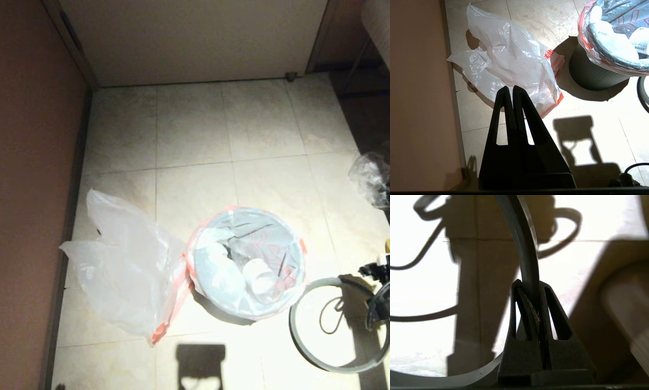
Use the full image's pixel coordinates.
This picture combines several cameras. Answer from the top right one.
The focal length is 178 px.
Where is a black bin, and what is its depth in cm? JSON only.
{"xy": [592, 75], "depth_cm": 57.6}
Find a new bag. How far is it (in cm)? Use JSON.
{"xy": [509, 59], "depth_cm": 59.2}
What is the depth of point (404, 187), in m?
0.295
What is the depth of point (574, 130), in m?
0.678
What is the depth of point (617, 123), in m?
0.666
